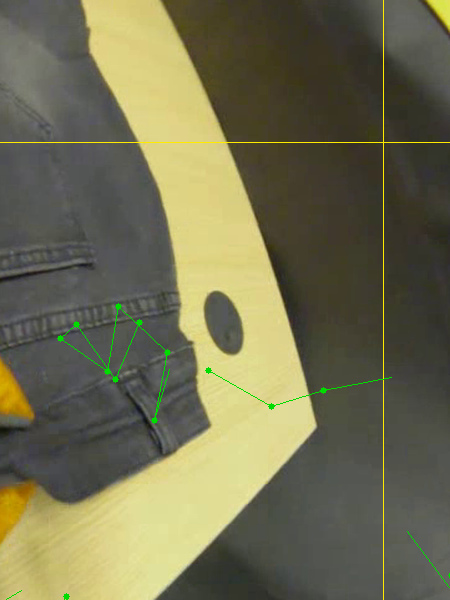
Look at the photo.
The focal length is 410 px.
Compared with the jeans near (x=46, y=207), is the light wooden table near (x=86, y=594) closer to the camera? yes
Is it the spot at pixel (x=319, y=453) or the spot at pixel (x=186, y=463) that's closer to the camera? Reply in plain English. Of the two, the spot at pixel (x=319, y=453) and the spot at pixel (x=186, y=463), the one nearest the camera is the spot at pixel (x=186, y=463).
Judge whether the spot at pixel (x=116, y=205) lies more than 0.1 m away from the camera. yes
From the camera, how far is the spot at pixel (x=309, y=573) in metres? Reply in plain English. The spot at pixel (x=309, y=573) sits 0.392 m from the camera.
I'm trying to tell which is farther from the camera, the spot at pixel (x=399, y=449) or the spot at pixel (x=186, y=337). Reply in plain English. Depth comparison of the spot at pixel (x=399, y=449) and the spot at pixel (x=186, y=337): the farther is the spot at pixel (x=399, y=449).
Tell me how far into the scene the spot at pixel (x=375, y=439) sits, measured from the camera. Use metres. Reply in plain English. The camera sees the spot at pixel (x=375, y=439) at a depth of 0.378 m.
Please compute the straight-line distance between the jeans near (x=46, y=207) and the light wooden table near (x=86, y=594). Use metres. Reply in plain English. The light wooden table near (x=86, y=594) lies at a distance from the jeans near (x=46, y=207) of about 0.190 m.
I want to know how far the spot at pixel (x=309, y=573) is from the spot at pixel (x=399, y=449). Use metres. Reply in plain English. The spot at pixel (x=309, y=573) and the spot at pixel (x=399, y=449) are 0.200 m apart.
